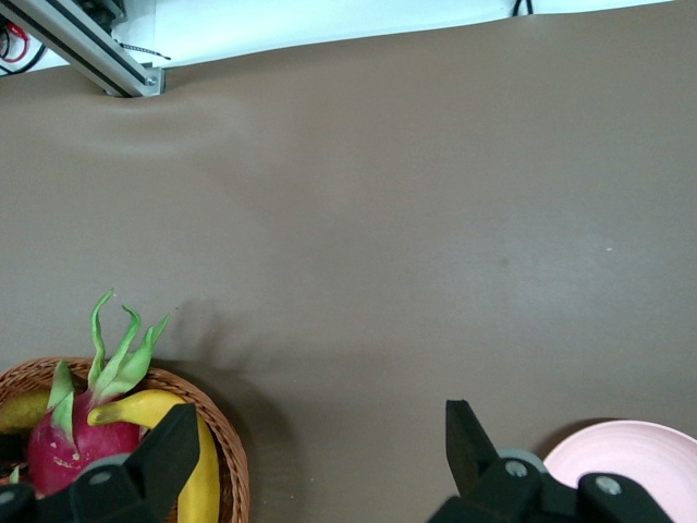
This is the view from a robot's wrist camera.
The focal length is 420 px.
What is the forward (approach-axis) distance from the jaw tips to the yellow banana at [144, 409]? About 22.0 centimeters
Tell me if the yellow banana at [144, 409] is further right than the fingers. No
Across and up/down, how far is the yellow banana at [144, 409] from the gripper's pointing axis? Left by 18.1 centimeters, down by 10.3 centimeters
